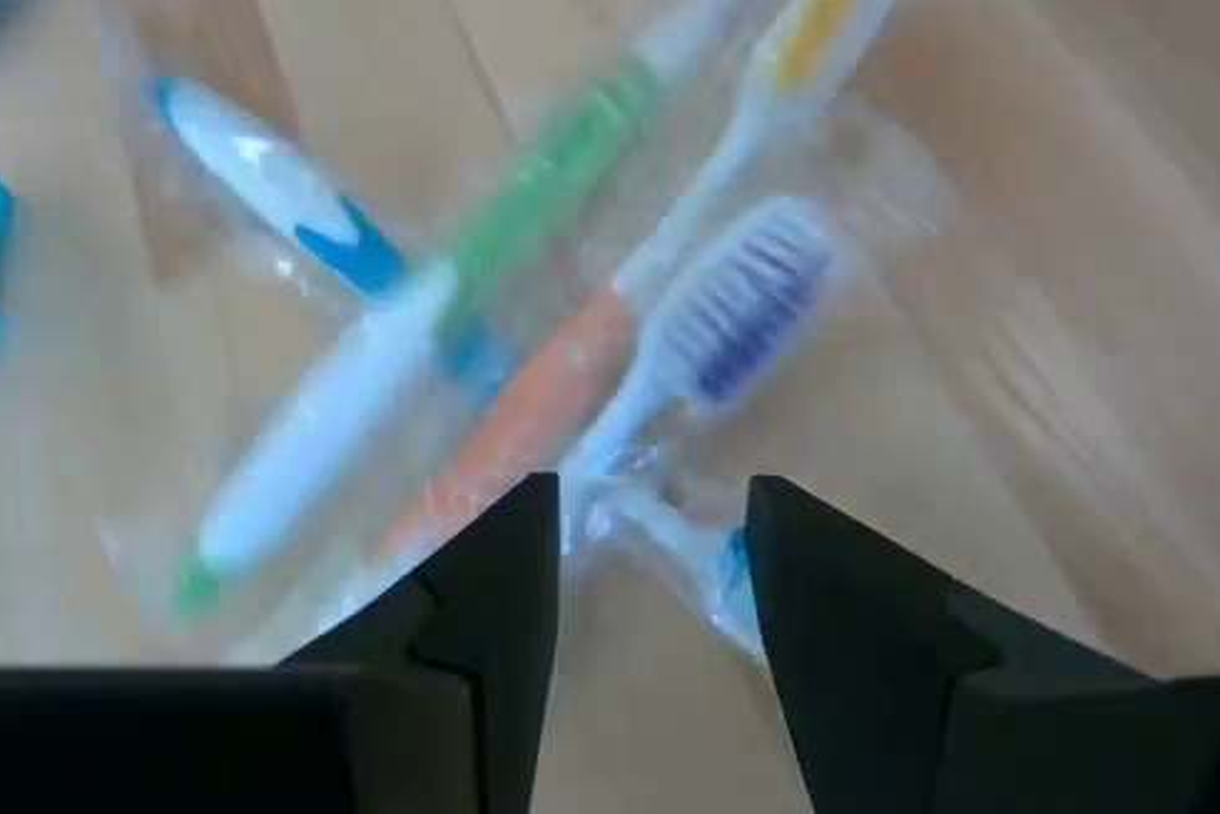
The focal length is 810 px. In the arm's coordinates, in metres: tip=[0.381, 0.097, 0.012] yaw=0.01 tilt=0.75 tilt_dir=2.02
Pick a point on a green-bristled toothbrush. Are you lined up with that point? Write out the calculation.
Green-bristled toothbrush: pixel (347, 399)
Where the gripper would land if it went straight down: (697, 524)
Offset right in the picture ≈ -0.064 m
Offset up in the picture ≈ 0.025 m
Picture right, in the arm's axes = (cos(yaw), sin(yaw)) = (cos(0.01), sin(0.01)) = (1.000, 0.010)
Picture up, in the arm's axes = (-sin(yaw), cos(yaw)) = (-0.010, 1.000)
Move = offset right × picture right + offset up × picture up = -0.064 × (1.000, 0.010) + 0.025 × (-0.010, 1.000) = (-0.064, 0.024) m
Goal = tip + move = (0.381, 0.097) + (-0.064, 0.024) = (0.317, 0.121) m
Distance to move = √((-0.064)² + 0.024²) = 0.068 m
Lined up (within 0.02 m)? 0.068 ≥ 0.02, so no
